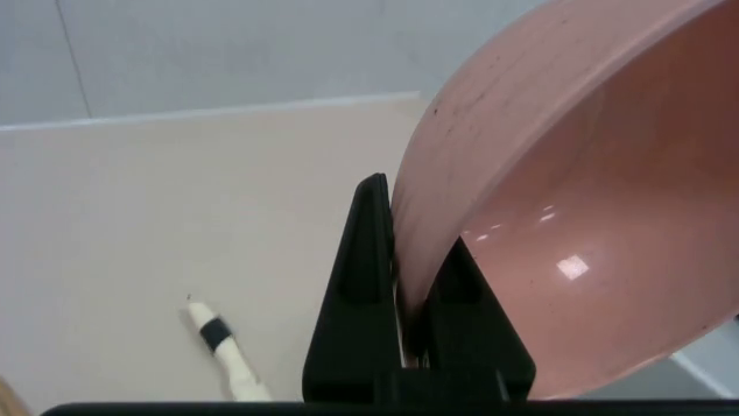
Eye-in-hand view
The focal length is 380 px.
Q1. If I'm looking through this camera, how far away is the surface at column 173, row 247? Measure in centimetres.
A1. 39.2 centimetres

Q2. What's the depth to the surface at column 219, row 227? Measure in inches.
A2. 16.7 inches

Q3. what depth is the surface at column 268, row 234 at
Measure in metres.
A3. 0.435 metres

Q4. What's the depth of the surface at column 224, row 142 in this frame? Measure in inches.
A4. 20.8 inches

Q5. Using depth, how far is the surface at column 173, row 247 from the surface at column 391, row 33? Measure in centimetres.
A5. 49.0 centimetres

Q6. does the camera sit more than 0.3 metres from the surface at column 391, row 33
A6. yes

